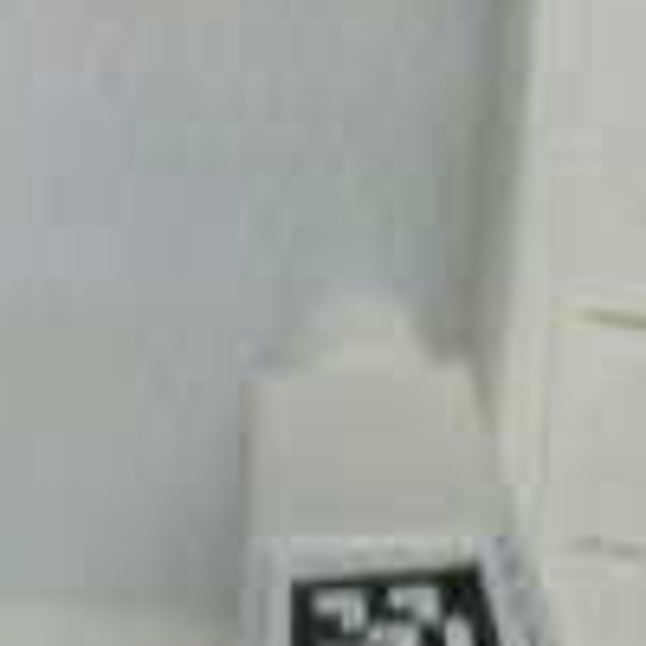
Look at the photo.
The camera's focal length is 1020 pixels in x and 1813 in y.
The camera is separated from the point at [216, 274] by 17 cm.
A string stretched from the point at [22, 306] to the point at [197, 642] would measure 4 cm.
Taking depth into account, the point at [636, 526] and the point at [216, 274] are 7 cm apart.
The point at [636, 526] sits 15 cm from the camera.
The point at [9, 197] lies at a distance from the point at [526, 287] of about 9 cm.
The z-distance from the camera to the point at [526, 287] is 15 cm.
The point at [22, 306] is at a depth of 17 cm.
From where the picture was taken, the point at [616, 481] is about 15 cm away.
